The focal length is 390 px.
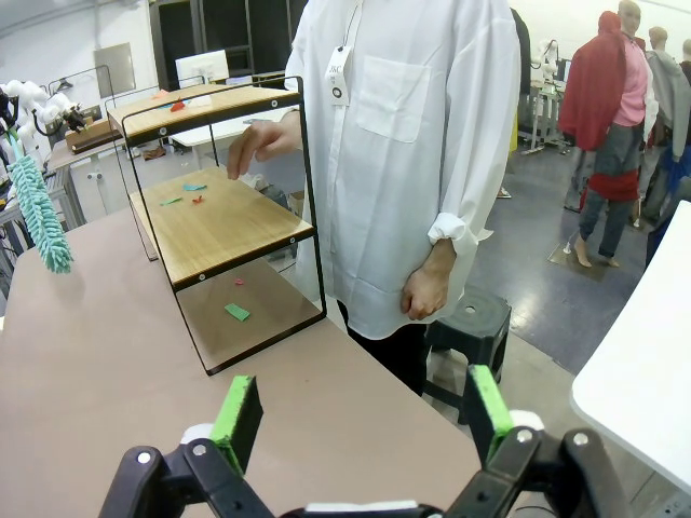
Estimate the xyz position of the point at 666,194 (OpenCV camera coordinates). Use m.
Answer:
(2.531, -0.595, 2.275)

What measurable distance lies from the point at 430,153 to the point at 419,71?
0.13 m

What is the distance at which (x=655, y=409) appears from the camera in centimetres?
39.8

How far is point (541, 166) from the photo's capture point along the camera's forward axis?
363.6 cm

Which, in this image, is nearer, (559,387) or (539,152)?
(559,387)

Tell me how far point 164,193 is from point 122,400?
1.296ft

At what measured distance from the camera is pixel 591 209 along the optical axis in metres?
2.00

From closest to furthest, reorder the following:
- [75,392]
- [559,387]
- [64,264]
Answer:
[75,392] < [64,264] < [559,387]

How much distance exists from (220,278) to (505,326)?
0.99 m

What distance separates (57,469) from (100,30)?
589.7 centimetres

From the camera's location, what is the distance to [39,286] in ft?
2.40

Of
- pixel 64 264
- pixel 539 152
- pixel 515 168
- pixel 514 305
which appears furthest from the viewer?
pixel 539 152

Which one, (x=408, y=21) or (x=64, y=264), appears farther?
(x=64, y=264)

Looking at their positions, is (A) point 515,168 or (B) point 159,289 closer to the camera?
(B) point 159,289

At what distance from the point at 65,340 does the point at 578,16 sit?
5403mm

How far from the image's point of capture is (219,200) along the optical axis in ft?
2.07

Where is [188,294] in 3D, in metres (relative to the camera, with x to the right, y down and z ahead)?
(-0.294, 0.045, 0.685)

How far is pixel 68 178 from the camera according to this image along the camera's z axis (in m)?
2.16

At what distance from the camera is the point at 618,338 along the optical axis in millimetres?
522

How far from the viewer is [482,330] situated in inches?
47.24

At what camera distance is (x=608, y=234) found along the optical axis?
2.05 metres

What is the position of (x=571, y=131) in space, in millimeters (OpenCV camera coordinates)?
(1246, -768, 1799)

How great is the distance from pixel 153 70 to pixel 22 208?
5.59 m
